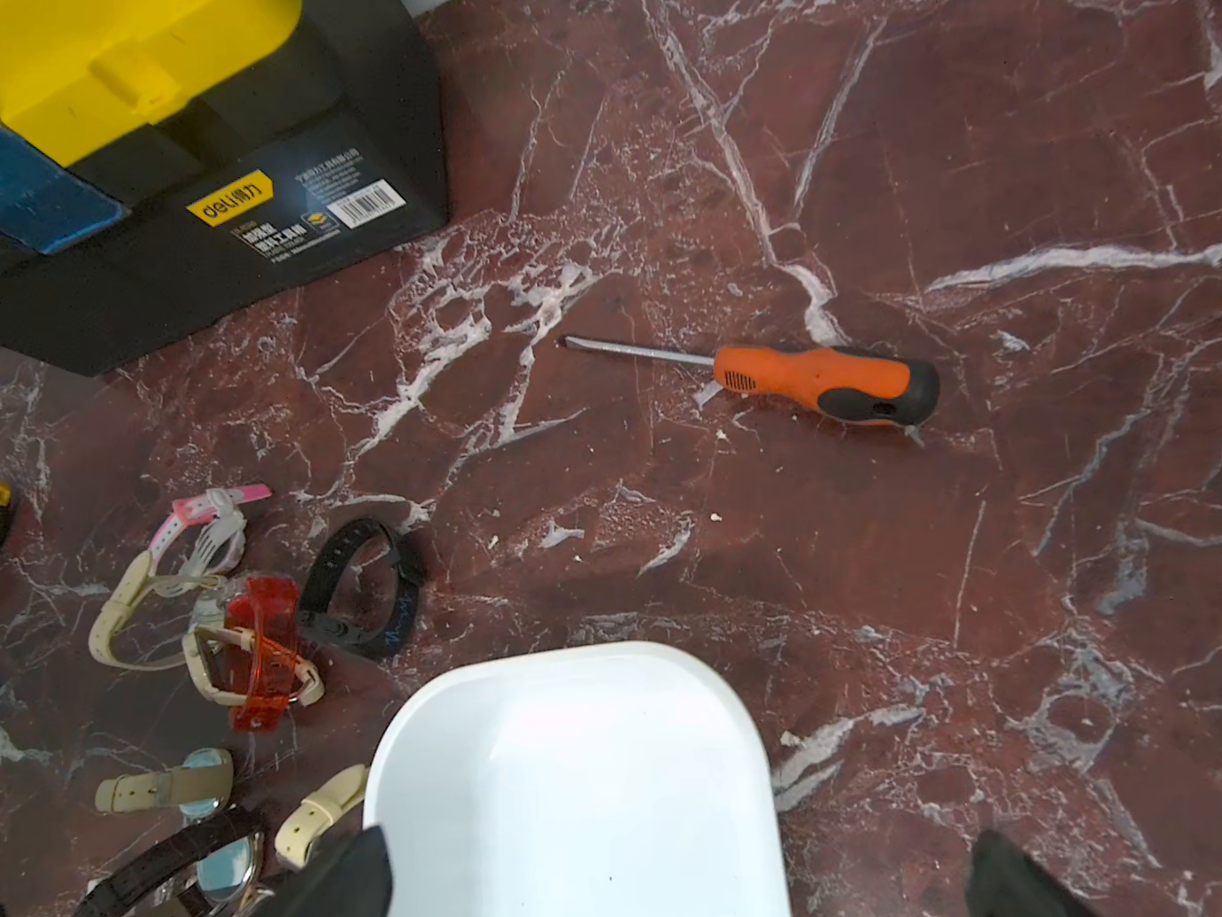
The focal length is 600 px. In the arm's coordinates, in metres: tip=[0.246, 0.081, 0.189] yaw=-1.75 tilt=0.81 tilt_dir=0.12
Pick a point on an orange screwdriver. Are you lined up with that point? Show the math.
Orange screwdriver: at (822, 380)
Where the gripper would land if lowered straight down: (786, 772)
Error right in the image ≈ 0.027 m
Error up in the image ≈ 0.154 m
Image right, in the arm's axes = (cos(yaw), sin(yaw)) = (cos(-1.75), sin(-1.75)) = (-0.178, -0.984)
Image up, in the arm's axes = (-sin(yaw), cos(yaw)) = (0.984, -0.178)
Move = error right * image right + error up * image up = 0.027 * (-0.178, -0.984) + 0.154 * (0.984, -0.178) = (0.147, -0.054) m
New position = tip + move = (0.246, 0.081) + (0.147, -0.054) = (0.393, 0.027) m
Length of the move = sqrt(0.147^2 + (-0.054)^2) = 0.157 m
Lined up (within 0.02 m)? 0.157 >= 0.02, so no
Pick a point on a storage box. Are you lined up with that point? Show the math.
Storage box: at (586, 827)
Where the gripper would land if lowered straight down: (786, 772)
Error right in the image ≈ -0.090 m
Error up in the image ≈ -0.024 m
Image right, in the arm's axes = (cos(yaw), sin(yaw)) = (cos(-1.75), sin(-1.75)) = (-0.178, -0.984)
Image up, in the arm's axes = (-sin(yaw), cos(yaw)) = (0.984, -0.178)
Move = error right * image right + error up * image up = -0.090 * (-0.178, -0.984) + (-0.024) * (0.984, -0.178) = (-0.008, 0.093) m
New position = tip + move = (0.246, 0.081) + (-0.008, 0.093) = (0.238, 0.174) m
Length of the move = sqrt((-0.008)^2 + 0.093^2) = 0.093 m
Lined up (within 0.02 m)? 0.093 >= 0.02, so no
